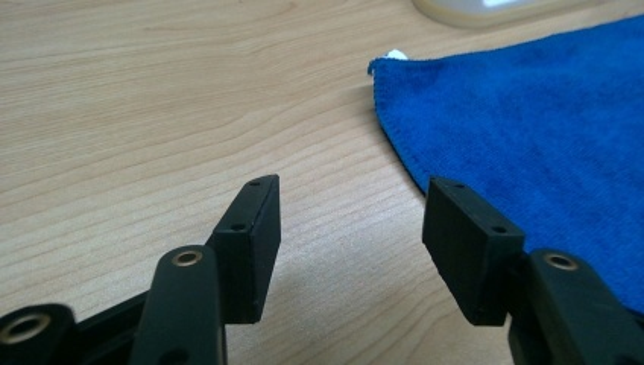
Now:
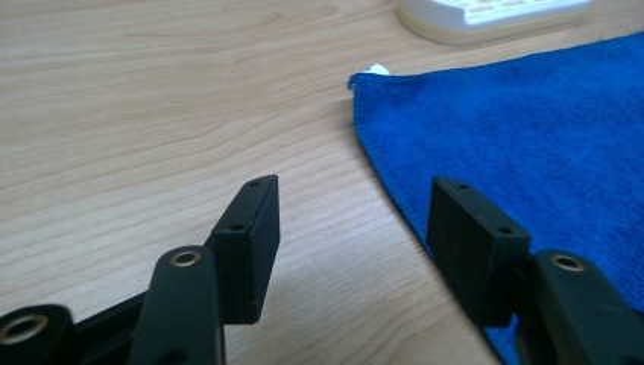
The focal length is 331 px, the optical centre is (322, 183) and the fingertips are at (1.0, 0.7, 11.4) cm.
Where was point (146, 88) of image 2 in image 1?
[167, 81]
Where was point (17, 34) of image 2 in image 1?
[40, 32]
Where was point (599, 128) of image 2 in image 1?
[627, 107]
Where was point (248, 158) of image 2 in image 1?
[271, 146]
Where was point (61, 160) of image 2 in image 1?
[90, 153]
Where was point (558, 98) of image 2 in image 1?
[582, 77]
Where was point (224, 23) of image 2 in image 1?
[239, 14]
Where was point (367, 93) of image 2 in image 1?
[387, 78]
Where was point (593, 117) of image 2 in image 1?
[620, 96]
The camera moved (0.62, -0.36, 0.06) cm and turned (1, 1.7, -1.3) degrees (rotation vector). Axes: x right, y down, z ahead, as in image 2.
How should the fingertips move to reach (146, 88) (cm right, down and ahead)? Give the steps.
Same point in image 1: (167, 81)
Lens distortion: small
With the camera's turn undone = (167, 81) rotated by (-1, -1.7, 1.3) degrees = (158, 82)
Disparity in x = 158 - 146 = 12 px
Pixels from centre = 158 - 322 = -164 px
Depth = (focal length × move right - pixels from centre × move ahead) / disparity = (331 × 0.62 - (-164) × 0.06) / 12 = (205.22 - (-9.84)) / 12 = 215.06 / 12 = 17.9 cm
Right of the camera = (x - centre x) × depth / focal length = (146 - 322) × 17.9 / 331 = -9.5 cm
Down from the camera = (y - centre y) × depth / focal length = (88 - 183) × 17.9 / 331 = -5.1 cm
From the fingertips = (right, down, depth) - fingertips = (-9.5, -5.1, 17.9) - (1.0, 0.7, 11.4) = (-10.5, -5.8, 6.5) cm
Between the fingers? no
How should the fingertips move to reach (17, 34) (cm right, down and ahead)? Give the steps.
Same point in image 1: (40, 32)
Lens distortion: small, but there's too little parallax to triangulate reliably
Depth by eye ≈ 19.3 cm
Right of the camera = (x - centre x) × depth / focal length = (17 - 322) × 19.3 / 331 = -17.8 cm
Down from the camera = (y - centre y) × depth / focal length = (34 - 183) × 19.3 / 331 = -8.7 cm
From the fingertips = (right, down, depth) - fingertips = (-17.8, -8.7, 19.3) - (1.0, 0.7, 11.4) = (-18.8, -9.4, 7.9) cm
Between the fingers? no
